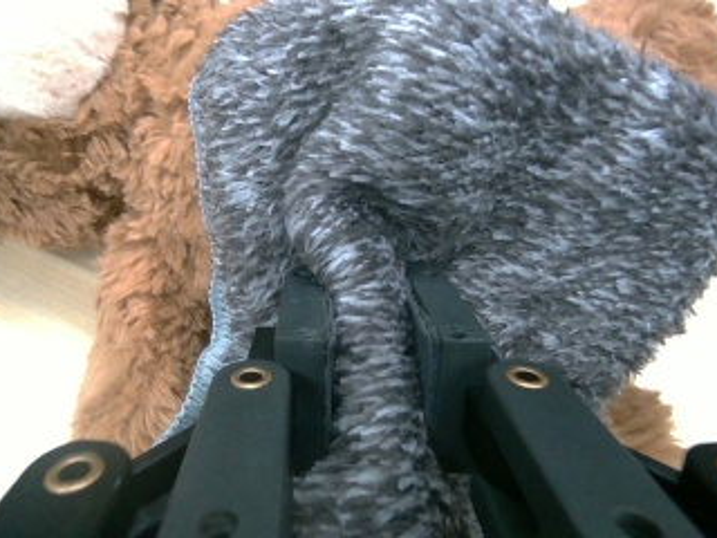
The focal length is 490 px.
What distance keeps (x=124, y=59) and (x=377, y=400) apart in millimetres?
164

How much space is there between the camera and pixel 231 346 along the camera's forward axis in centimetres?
9.7

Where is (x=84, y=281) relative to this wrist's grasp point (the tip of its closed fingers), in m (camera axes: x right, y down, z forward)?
(-0.123, -0.001, 0.096)

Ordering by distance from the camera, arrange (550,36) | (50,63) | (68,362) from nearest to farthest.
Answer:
(550,36) < (50,63) < (68,362)

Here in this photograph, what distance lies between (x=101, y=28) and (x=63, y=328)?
0.121m

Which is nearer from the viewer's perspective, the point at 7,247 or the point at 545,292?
the point at 545,292

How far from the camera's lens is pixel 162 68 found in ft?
0.570

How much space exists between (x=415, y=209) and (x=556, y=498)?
55mm

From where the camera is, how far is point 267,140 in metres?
0.092

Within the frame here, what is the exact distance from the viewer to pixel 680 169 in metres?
0.092

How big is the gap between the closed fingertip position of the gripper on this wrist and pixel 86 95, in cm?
13.8

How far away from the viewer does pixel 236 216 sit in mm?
93

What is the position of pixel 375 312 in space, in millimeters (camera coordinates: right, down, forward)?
(3, 8, 87)

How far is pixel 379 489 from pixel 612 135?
0.074 m

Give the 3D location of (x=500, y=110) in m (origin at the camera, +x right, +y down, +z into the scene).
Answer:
(0.025, -0.028, 0.090)

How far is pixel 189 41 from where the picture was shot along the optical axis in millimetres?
174

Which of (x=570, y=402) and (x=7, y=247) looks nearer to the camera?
(x=570, y=402)

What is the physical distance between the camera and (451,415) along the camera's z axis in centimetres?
7.7

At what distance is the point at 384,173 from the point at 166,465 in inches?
2.31

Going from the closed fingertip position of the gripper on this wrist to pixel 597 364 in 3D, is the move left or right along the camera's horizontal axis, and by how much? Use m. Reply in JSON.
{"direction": "right", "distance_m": 0.047}

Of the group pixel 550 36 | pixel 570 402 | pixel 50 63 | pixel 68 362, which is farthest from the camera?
pixel 68 362

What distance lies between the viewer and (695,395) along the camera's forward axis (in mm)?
206

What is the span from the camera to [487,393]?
0.070 metres

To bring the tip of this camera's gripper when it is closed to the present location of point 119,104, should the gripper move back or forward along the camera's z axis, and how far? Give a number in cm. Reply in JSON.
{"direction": "forward", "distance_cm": 6.1}

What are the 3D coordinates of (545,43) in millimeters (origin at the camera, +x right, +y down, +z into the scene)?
(33, -39, 88)
